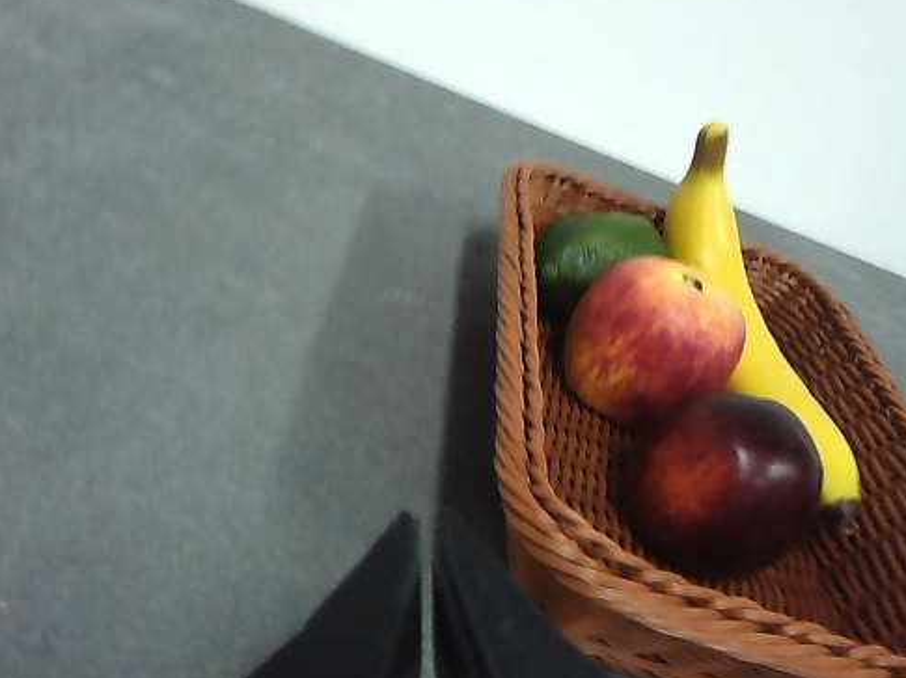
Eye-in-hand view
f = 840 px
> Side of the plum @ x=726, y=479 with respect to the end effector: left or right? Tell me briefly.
My answer: right.
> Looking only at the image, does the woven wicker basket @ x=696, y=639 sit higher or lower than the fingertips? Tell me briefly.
In the image, the woven wicker basket @ x=696, y=639 appears lower than the fingertips.
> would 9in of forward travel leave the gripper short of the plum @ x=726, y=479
No.
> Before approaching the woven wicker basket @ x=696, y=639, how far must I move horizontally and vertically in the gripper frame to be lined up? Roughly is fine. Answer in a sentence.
Aligning the claw with the woven wicker basket @ x=696, y=639 in gripper coordinates takes 3in right and 3in down.
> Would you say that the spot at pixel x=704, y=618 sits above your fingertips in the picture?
No.
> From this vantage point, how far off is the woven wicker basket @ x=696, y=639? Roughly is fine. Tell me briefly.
Approximately 9in.
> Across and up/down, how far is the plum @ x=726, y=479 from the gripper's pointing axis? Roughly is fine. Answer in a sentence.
The in-plane displacement from the gripper axis to the plum @ x=726, y=479 amounts to 4in right and 3in down.
